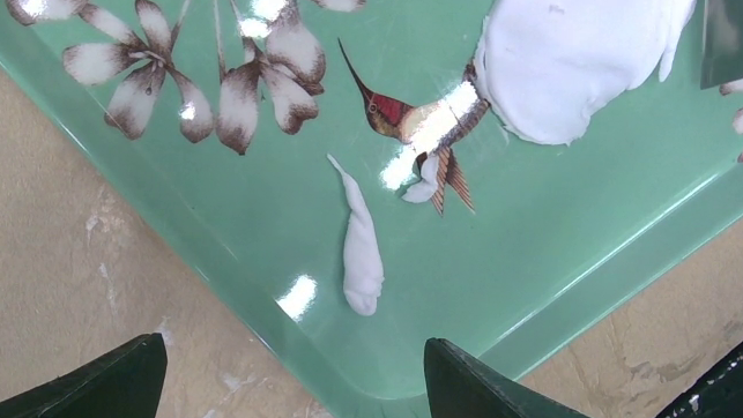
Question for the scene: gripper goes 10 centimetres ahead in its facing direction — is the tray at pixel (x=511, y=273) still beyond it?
No
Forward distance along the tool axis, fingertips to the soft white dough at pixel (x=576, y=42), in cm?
~10.3 centimetres
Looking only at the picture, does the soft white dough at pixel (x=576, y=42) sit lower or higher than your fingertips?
Higher
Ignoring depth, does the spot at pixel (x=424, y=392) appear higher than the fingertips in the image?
No
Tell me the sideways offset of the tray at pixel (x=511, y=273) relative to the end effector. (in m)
Right by 0.093 metres
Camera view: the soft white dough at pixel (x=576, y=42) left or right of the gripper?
Right
